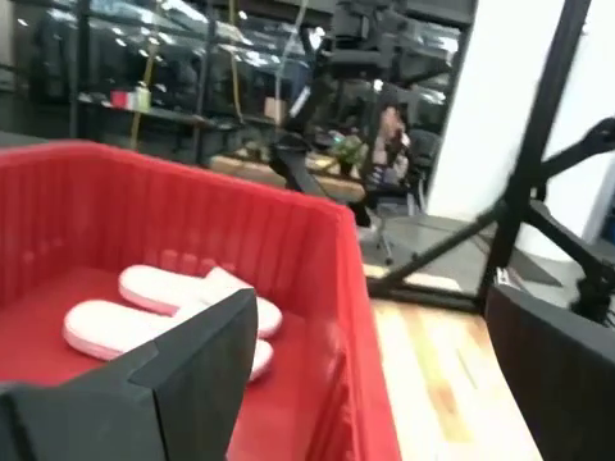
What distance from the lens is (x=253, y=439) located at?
17.22 inches

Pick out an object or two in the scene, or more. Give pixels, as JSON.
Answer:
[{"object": "pink slides", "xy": [169, 307]}]

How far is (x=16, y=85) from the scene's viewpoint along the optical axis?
487.2cm

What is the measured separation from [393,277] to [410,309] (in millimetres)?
73

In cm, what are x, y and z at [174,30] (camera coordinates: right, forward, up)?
(-143.0, 461.0, 217.7)

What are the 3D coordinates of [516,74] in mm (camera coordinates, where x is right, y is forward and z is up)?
(2509, 4775, 1866)

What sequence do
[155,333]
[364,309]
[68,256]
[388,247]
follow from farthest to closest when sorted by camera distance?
[388,247], [68,256], [155,333], [364,309]

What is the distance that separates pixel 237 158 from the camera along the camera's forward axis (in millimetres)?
2298

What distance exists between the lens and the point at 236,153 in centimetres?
241.1

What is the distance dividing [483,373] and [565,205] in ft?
15.927

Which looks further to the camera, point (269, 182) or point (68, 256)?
point (269, 182)

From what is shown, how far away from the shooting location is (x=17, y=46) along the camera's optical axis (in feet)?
15.662

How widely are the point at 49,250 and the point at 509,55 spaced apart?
5387mm

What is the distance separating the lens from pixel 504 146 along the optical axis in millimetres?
4978

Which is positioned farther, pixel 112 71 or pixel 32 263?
pixel 112 71

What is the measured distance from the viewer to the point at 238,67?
4716 millimetres

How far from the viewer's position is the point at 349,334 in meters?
0.309

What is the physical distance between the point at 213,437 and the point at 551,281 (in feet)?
15.325
